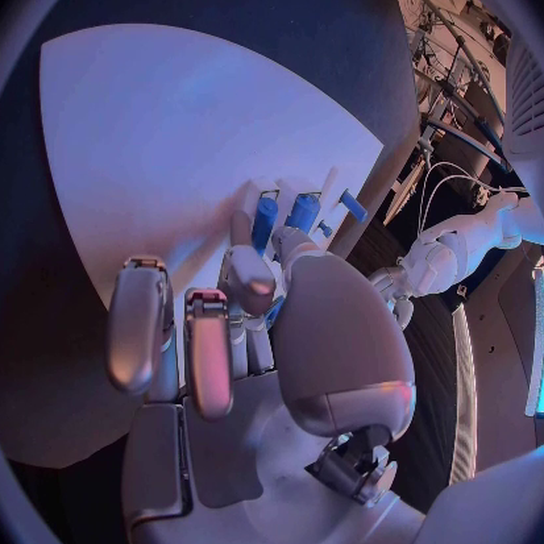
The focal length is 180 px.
**Of the two, pixel column 412, row 266 and pixel column 153, row 229, which is closest to the camera?**
pixel column 153, row 229

**Of the two, pixel column 208, row 203 and pixel column 340, row 135, which is closest to the camera?**
pixel column 208, row 203

**Of the two, pixel column 407, row 132 and pixel column 278, row 153, which is closest to the camera?**
pixel column 278, row 153

**Guess how far pixel column 204, row 163 is from the lens.**
3.4 inches

**Distance from pixel column 412, row 266 to pixel column 340, row 135?**
11.6 inches

